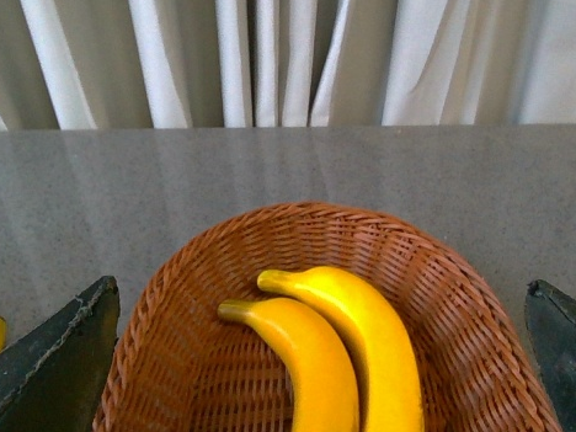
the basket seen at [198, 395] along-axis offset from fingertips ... 5.3 in
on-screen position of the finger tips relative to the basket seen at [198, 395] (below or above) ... Above
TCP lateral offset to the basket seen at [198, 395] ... Left by 2.5 in
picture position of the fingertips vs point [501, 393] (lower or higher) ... Higher
